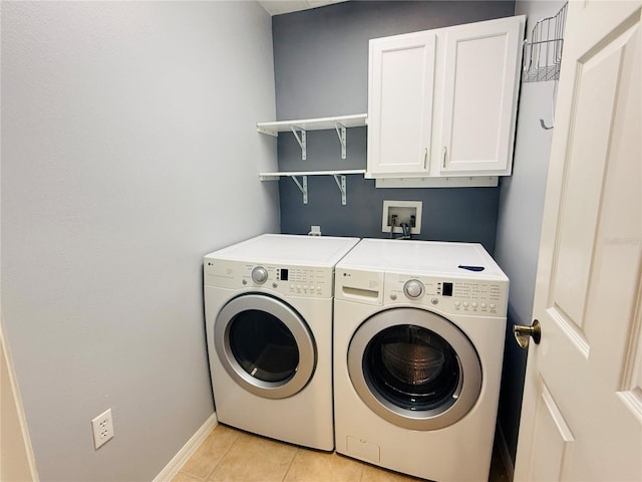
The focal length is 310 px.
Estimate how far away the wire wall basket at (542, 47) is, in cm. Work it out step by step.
Edge pixels: (565, 2), (555, 81)
Actual span ≈ 30.9 cm
Span in pixels = sqrt((565 - 555)^2 + (81 - 2)^2) = 80 px
Depth = focal length * actual span / span in pixels = 310 * 30.9 / 80 = 119.7 cm
